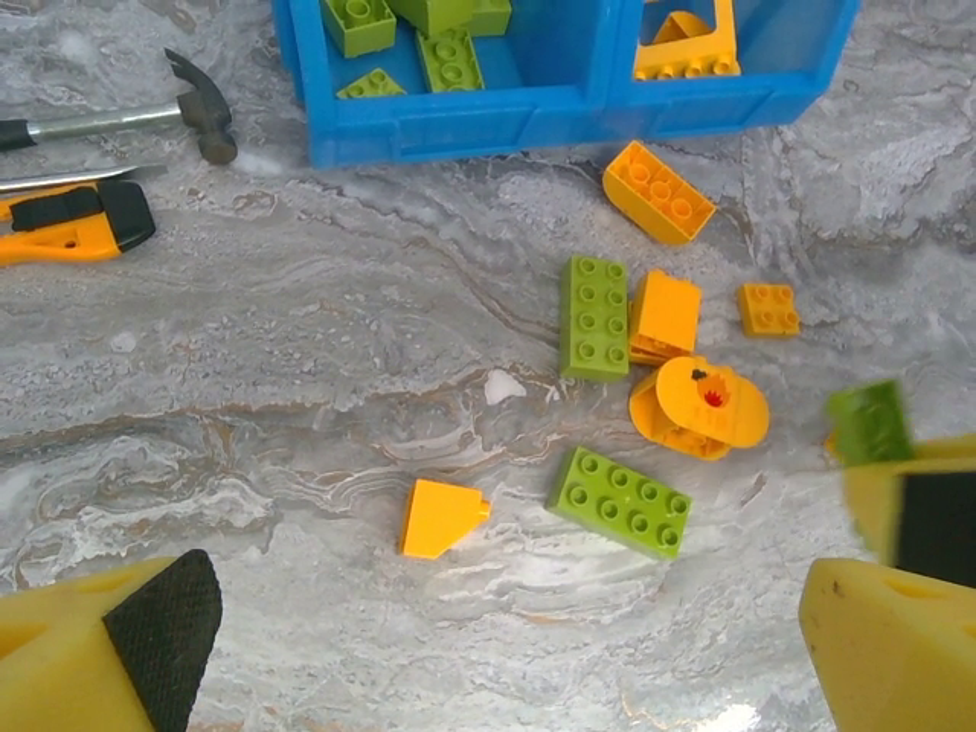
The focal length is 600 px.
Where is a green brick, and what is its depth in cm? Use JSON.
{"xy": [618, 500], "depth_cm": 28.4}
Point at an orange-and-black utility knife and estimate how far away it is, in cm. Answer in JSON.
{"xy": [69, 221], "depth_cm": 27.1}
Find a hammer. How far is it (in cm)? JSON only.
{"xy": [199, 107], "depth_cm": 30.4}
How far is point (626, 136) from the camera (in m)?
0.349
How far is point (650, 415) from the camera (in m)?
0.318
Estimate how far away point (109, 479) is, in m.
0.255
